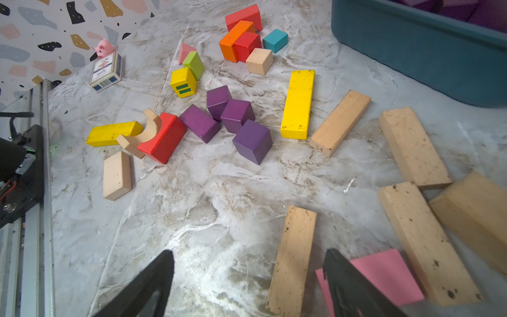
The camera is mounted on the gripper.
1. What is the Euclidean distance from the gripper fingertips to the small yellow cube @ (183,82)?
It's 25.5 cm.
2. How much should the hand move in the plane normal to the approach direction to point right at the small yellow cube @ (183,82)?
The gripper should go 10.4 cm to the left and 6.3 cm up.
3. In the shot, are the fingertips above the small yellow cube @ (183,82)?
No.
